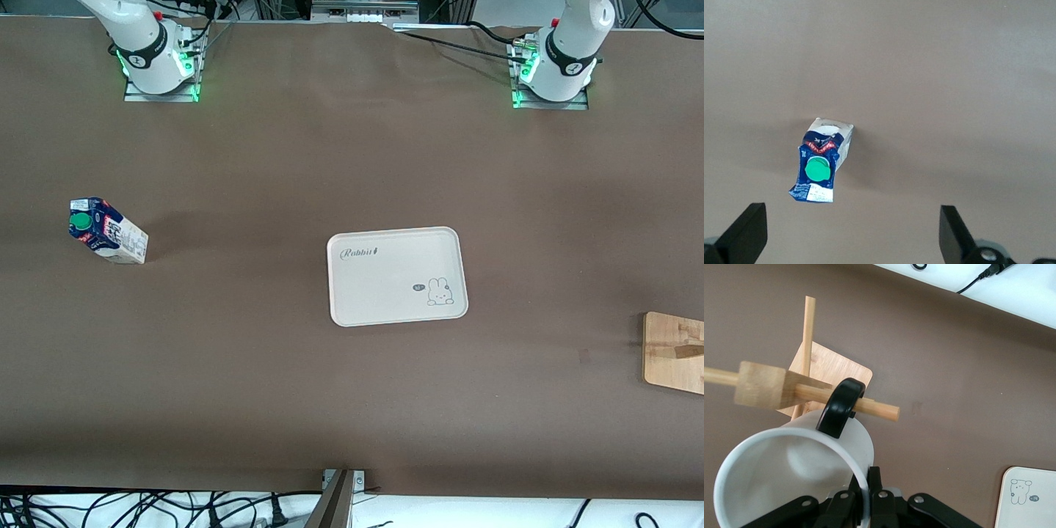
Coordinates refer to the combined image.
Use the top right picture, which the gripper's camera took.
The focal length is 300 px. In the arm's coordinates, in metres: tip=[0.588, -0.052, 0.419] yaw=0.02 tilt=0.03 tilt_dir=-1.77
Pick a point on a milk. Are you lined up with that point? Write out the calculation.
Milk: at (820, 164)
Where the gripper would land: (869, 105)
Gap right in the picture ≈ -0.063 m
Gap up in the picture ≈ -0.052 m
Picture right, in the arm's axes = (cos(yaw), sin(yaw)) = (cos(0.02), sin(0.02)) = (1.000, 0.020)
Picture up, in the arm's axes = (-sin(yaw), cos(yaw)) = (-0.020, 1.000)
Move = gap right × picture right + gap up × picture up = -0.063 × (1.000, 0.020) + (-0.052) × (-0.020, 1.000) = (-0.062, -0.053) m
Goal = tip + move = (0.588, -0.052) + (-0.062, -0.053) = (0.526, -0.105) m
Length of the move = √((-0.062)² + (-0.053)²) = 0.082 m
Lined up (within 0.02 m)? 0.082 ≥ 0.02, so no
